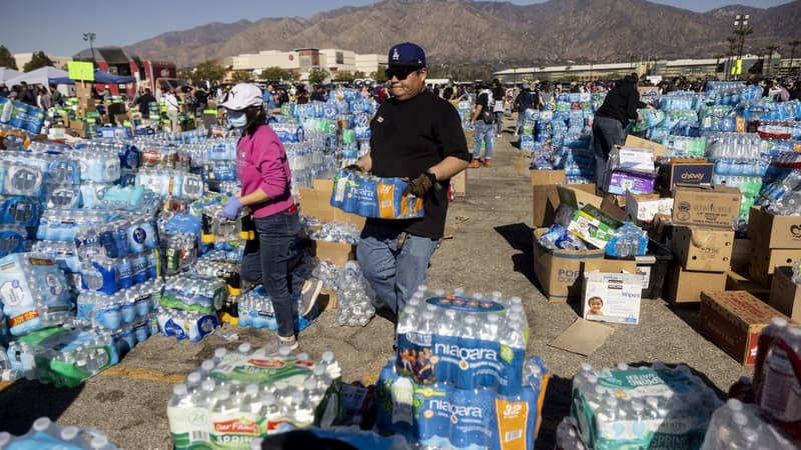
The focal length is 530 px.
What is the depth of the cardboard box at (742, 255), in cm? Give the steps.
Edges: (744, 238), (738, 272)
True size ~ 38.1 cm
Size in pixels = sqrt((744 - 738)**2 + (272 - 238)**2) = 35 px
Depth = focal length * true size / size in pixels = 530 * 38.1 / 35 = 576.9 cm
